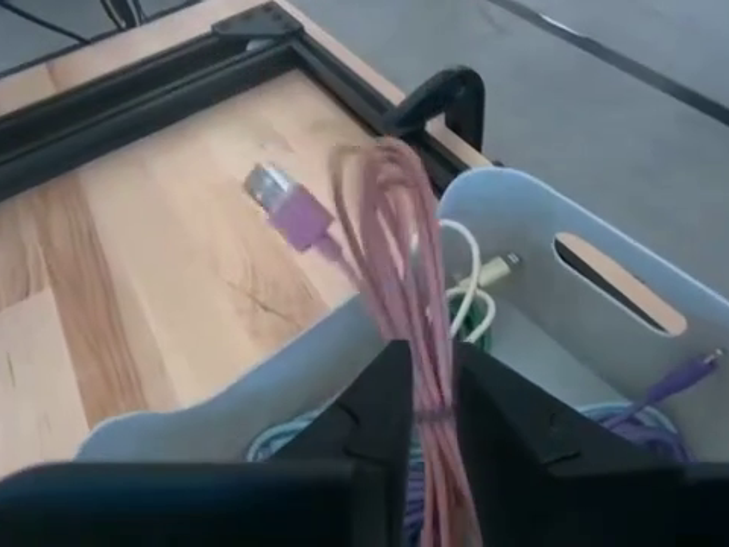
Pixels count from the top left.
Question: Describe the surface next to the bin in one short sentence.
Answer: It is a light wooden tabletop with visible grain.

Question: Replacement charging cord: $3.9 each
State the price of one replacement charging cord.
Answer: $3.9

Question: Which is the closer of the two, point (49, 461) or point (565, 272)?
Answer: point (565, 272)

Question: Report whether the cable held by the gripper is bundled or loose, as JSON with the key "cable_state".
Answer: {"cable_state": "bundled"}

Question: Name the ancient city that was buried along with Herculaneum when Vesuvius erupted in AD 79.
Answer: Pompeii

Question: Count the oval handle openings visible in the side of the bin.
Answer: One

